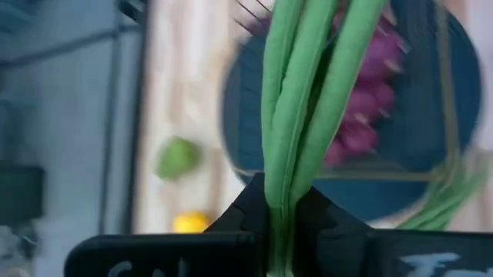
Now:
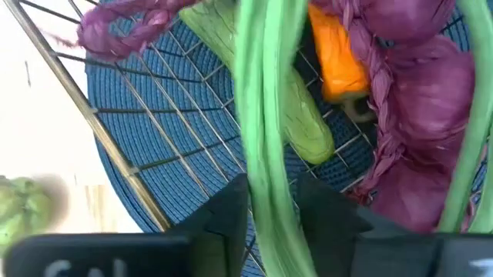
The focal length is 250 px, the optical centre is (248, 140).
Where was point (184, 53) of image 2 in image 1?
hidden
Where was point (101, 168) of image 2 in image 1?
[223, 140]
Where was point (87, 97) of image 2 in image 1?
[222, 104]
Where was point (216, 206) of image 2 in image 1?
on the gripper
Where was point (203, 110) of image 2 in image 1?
hidden
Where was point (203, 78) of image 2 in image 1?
hidden
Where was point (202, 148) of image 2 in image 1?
hidden
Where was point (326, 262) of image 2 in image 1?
on the gripper
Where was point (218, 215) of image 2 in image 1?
on the gripper
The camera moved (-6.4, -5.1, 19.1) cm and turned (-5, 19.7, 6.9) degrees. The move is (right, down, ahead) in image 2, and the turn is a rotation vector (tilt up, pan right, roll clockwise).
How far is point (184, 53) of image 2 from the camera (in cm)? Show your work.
Match in image 1: hidden, so can't triangulate
Estimated depth ≈ 21.8 cm
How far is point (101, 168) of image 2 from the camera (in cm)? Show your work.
Match in image 1: (223, 140)
Lens distortion: small
With the camera's turn undone = (223, 140) rotated by (5, -19.7, -6.9) degrees = (128, 126)
Disparity in y = 126 - 168 = -42 px
Pixels from centre = 126 - 140 = -14 px
Depth = (focal length × move down - pixels from centre × move ahead) / disparity = (250 × (-5.1) - (-14) × 19.1) / (-42) = (-1275 - (-267.4)) / (-42) = -1007.6 / (-42) = 24.0 cm
